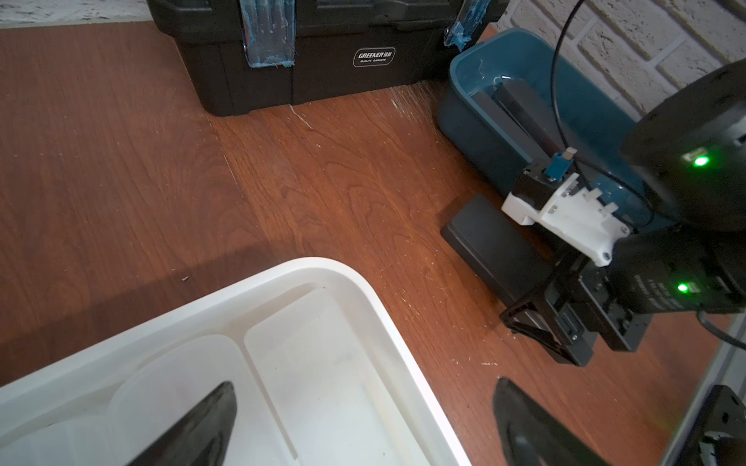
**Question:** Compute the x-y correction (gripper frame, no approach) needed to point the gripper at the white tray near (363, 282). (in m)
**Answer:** Shift 0.003 m left and 0.027 m down.

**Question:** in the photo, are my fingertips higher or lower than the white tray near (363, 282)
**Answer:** The fingertips are lower in the photo.

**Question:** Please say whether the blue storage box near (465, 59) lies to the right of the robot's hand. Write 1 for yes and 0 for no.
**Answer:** 1

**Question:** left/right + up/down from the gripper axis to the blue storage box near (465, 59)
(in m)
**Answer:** Move 0.130 m right and 0.132 m up.

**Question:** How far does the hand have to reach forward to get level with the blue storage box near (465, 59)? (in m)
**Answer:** Something like 0.347 m.

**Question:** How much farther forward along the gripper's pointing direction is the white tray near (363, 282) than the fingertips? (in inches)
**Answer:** 3.9 in more.

